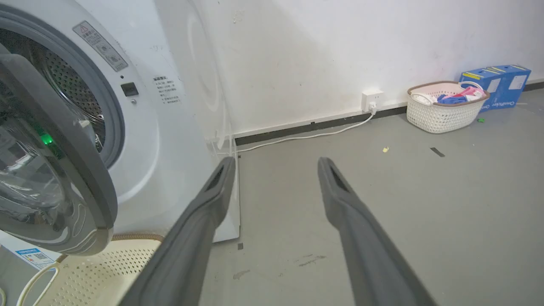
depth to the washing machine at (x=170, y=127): 381 mm
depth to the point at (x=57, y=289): 445 mm
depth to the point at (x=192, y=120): 380 mm
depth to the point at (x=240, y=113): 955 mm
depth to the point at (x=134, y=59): 312 mm
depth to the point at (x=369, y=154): 859 mm
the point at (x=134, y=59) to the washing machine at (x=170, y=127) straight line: 122 mm
